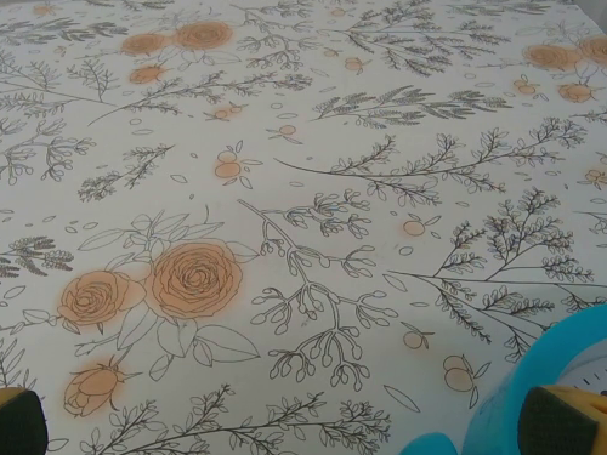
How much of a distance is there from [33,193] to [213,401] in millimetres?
143

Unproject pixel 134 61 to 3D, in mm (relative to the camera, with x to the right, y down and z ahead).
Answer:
(-110, -108, 306)

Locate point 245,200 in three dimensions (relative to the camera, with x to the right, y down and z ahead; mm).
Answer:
(-27, -12, 225)

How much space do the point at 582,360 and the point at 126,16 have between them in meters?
0.352

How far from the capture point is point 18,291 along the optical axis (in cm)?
19.1

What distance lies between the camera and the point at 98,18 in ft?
1.132

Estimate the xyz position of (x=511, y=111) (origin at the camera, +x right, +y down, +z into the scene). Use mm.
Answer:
(114, -64, 269)

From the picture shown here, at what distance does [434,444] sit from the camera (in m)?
0.137

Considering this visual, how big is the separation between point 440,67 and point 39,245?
24.5cm

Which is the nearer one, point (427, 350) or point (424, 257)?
point (427, 350)

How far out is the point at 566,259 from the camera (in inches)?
7.97

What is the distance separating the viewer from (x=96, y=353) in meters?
0.174

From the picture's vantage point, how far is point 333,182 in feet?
0.762

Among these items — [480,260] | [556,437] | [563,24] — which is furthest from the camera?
[563,24]

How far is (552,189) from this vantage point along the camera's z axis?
0.229 m

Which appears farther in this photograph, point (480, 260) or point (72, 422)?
point (480, 260)

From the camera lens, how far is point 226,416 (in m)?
0.159

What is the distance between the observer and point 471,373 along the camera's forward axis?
0.170m

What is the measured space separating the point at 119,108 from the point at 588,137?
255 millimetres

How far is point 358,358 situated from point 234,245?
0.072 meters

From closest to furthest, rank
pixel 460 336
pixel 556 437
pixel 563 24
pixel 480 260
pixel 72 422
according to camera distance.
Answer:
pixel 556 437 < pixel 72 422 < pixel 460 336 < pixel 480 260 < pixel 563 24

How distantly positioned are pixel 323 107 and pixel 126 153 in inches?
4.35

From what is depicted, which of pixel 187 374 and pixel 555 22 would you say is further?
pixel 555 22
